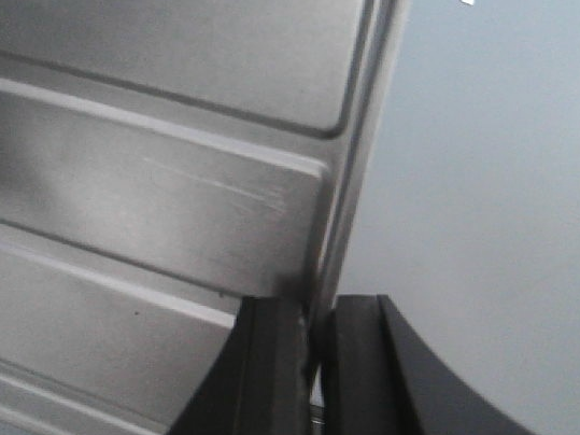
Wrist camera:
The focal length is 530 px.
| Euclidean distance the spot at pixel column 359, row 148 to the spot at pixel column 290, row 321 (cm) | 4.0 |
| line length the spot at pixel column 310, row 38 to the spot at pixel column 255, row 250 (cm) | 5.0 |
| the spot at pixel column 290, row 321 vs the spot at pixel column 34, row 29 nearer | spot at pixel column 290, row 321 |
| distance camera to the spot at pixel column 310, row 38 (cm) | 10.9 |
